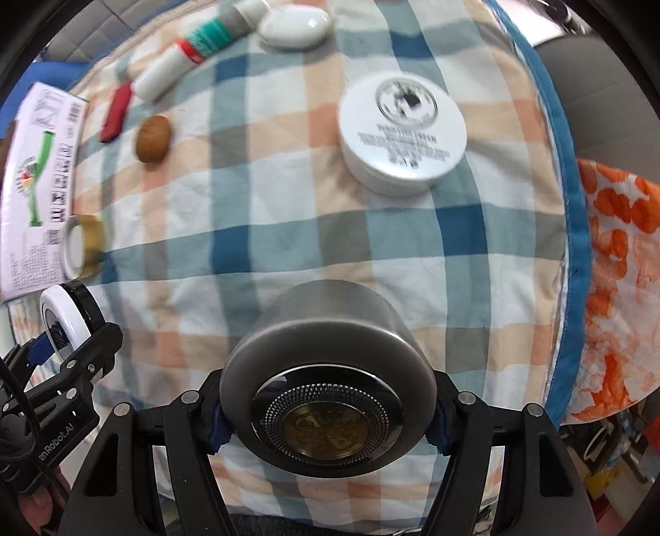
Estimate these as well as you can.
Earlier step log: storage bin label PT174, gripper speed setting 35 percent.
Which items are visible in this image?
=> Gripper, metallic cylinder, white jar, box, tape roll, checked cloth
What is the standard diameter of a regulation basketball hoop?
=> 18 inches (about 46 cm)
I'd like to know the distance between the cream jar @ [403, 136] and point [174, 297]. In meters, please. No need to be exact. Digits only.
=> 0.16
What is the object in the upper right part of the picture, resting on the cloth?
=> It is a round white jar with printed text and a circular emblem on its lid.
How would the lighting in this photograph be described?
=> Bright and fairly even
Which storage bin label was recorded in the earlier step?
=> The recorded storage bin label was PT174.
